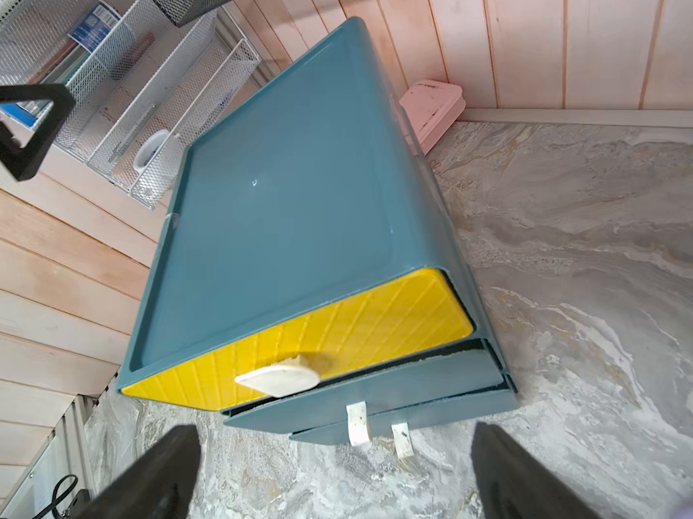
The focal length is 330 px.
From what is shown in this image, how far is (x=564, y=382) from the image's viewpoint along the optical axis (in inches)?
10.36

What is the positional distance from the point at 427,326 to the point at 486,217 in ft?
0.85

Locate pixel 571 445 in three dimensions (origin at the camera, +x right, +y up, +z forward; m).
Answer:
(0.165, -0.128, 0.245)

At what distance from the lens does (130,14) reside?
451mm

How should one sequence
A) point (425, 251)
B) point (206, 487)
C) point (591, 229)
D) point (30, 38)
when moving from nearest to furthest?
point (425, 251) → point (591, 229) → point (206, 487) → point (30, 38)

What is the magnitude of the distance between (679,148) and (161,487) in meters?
0.43

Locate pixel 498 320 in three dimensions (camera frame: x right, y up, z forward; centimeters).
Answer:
(14.2, -5.4, 30.9)

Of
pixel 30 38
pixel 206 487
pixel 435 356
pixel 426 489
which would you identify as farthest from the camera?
pixel 30 38

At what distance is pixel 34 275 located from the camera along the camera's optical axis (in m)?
0.55

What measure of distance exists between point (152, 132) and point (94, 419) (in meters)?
0.51

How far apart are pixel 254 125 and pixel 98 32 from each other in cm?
40.5

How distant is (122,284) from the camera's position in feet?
2.12

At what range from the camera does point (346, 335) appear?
0.481 ft

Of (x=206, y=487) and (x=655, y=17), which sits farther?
(x=206, y=487)

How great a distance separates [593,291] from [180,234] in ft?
1.10

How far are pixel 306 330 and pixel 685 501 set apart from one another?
0.26m

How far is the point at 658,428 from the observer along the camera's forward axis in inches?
8.91

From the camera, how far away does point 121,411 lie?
1.851 feet

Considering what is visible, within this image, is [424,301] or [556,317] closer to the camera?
[424,301]

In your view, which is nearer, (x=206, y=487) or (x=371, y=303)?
(x=371, y=303)

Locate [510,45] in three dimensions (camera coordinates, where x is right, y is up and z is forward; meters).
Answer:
(0.194, 0.237, 0.387)

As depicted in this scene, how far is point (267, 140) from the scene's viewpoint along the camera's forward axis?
230mm

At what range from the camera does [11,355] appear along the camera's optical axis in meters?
0.56
